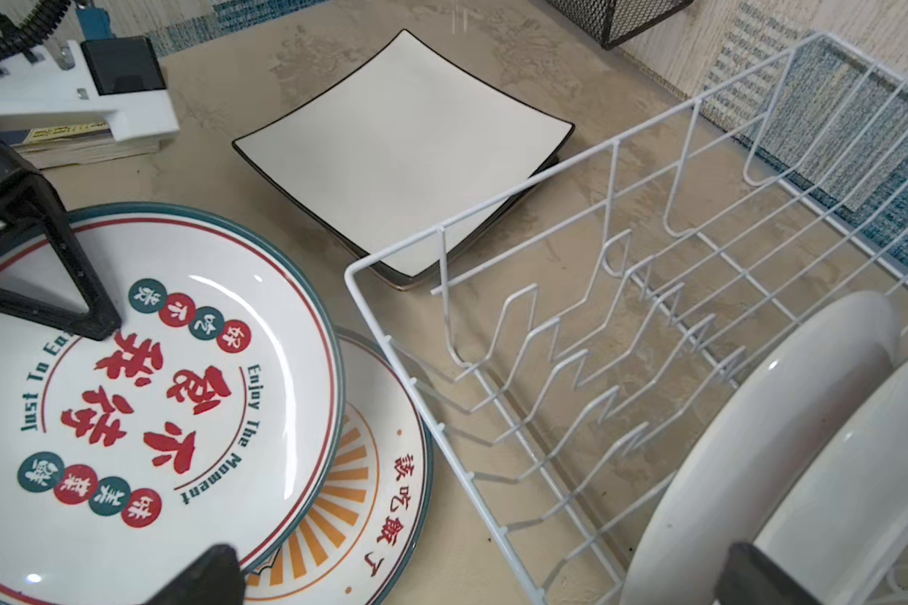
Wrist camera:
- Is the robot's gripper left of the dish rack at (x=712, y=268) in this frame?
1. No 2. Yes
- 2
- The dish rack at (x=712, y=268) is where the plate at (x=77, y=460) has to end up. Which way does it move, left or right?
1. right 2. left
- 1
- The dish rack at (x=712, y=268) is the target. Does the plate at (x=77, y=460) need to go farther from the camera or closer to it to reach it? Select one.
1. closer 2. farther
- 2
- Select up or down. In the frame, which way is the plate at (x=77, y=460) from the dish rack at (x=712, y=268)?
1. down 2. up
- 1
